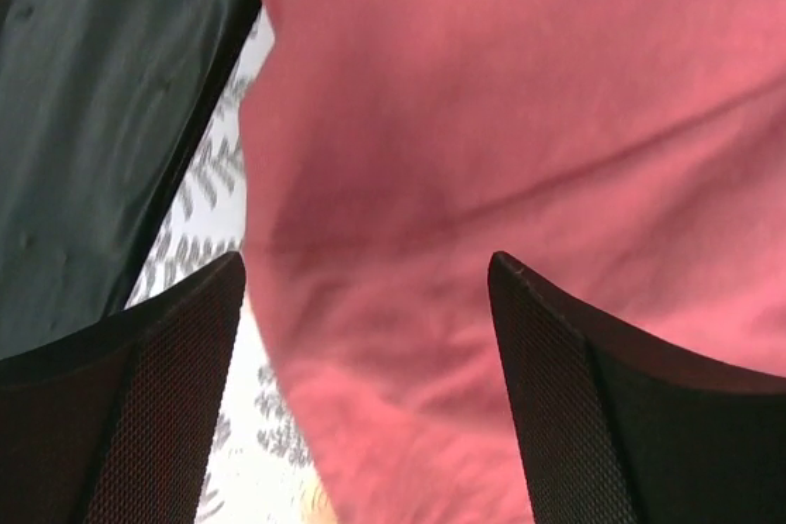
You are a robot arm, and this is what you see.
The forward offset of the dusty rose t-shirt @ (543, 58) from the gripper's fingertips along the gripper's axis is 2.2 in.
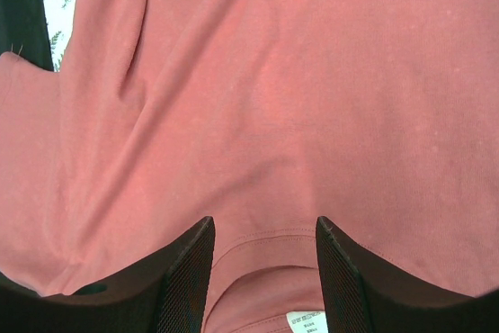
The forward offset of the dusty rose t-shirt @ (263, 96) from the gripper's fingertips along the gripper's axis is 4.5 in.
